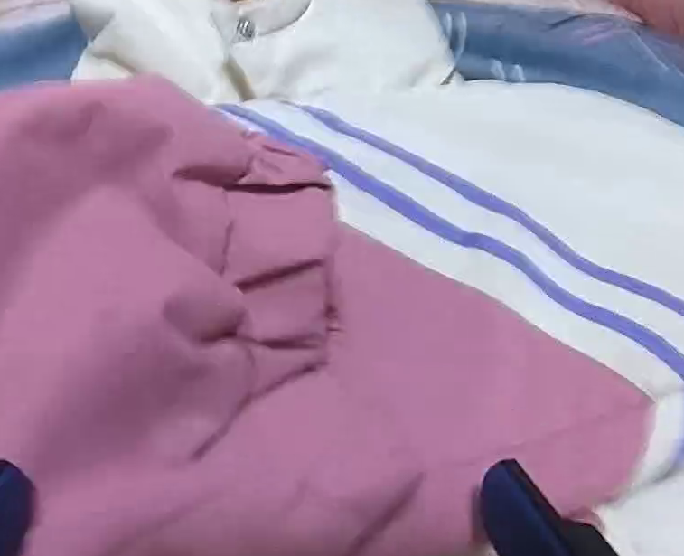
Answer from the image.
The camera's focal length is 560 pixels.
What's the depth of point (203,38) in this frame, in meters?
Somewhere near 0.296 meters.

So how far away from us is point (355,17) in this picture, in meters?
I'd say 0.305 meters.

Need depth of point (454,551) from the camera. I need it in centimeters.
Depth: 11.3 centimeters.

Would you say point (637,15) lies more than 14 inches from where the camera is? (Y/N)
Y

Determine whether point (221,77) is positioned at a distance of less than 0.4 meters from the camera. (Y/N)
Y

